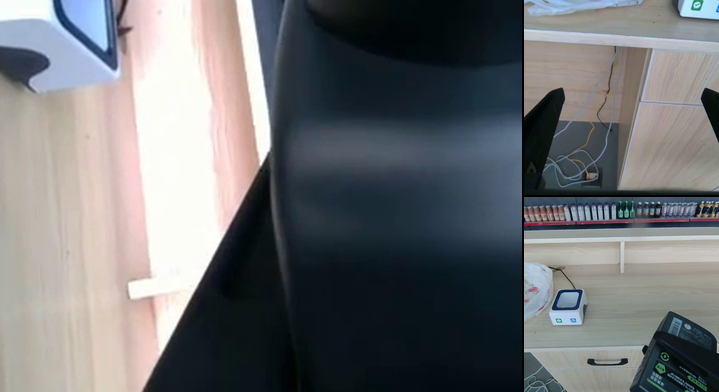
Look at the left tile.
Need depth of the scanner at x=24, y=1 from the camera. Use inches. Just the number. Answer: 13.8
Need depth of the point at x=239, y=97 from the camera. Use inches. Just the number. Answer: 30.8
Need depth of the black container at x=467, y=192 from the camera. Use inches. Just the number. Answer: 2.0
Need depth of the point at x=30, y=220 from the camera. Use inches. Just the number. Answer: 17.0
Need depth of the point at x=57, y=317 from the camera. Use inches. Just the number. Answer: 17.8
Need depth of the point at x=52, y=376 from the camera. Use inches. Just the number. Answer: 16.9
